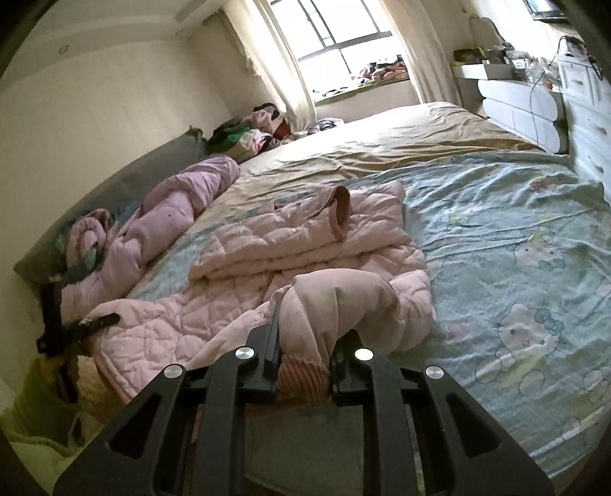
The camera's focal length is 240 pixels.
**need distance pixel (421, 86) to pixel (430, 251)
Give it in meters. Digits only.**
2.583

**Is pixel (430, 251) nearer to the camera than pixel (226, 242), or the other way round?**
pixel (430, 251)

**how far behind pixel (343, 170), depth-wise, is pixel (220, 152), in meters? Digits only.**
1.319

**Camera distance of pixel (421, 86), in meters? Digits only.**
1.844

